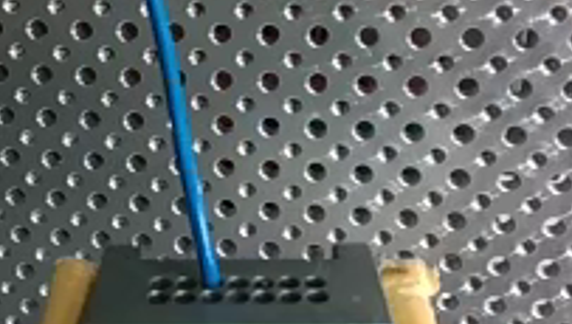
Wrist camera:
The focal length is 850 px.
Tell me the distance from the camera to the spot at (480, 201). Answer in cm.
36.9 centimetres.
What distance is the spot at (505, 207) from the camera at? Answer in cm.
36.5 centimetres.
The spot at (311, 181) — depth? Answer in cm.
37.0 centimetres.
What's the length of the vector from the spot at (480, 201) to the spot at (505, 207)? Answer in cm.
1.1 centimetres.
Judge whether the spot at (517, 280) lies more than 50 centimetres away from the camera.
No.
